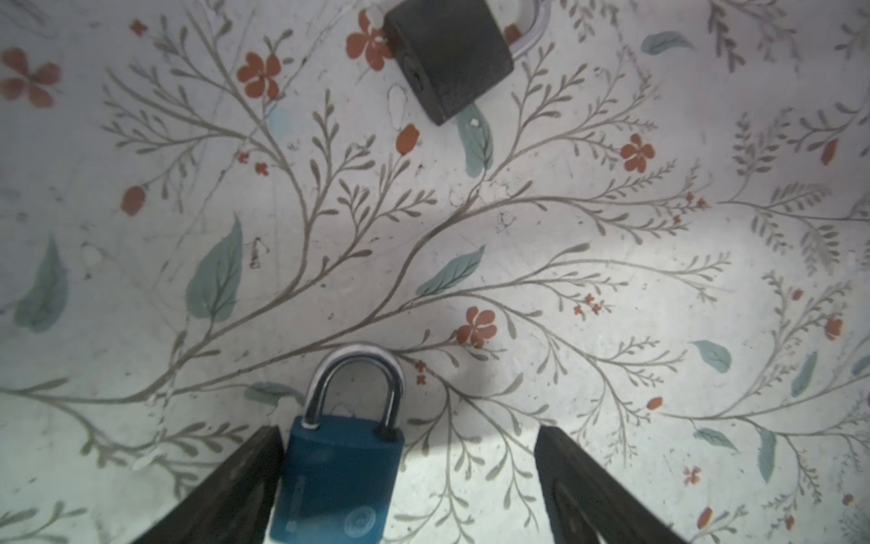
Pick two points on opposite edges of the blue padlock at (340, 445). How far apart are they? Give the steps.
Real size ≈ 3.6 cm
Opposite edges: (290, 435), (400, 459)
Size in the image = √((400 - 290)² + (459 - 435)²) = 113 px
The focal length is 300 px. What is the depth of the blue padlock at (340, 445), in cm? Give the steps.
Depth = focal length × real size / size in the image = 300 × 3.6 / 113 = 9.6 cm
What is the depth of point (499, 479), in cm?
12.3
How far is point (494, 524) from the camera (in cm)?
12.6
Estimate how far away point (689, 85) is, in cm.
11.8
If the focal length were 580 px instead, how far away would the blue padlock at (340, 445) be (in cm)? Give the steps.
Depth = focal length × real size / size in the image = 580 × 3.6 / 113 = 18.5 cm
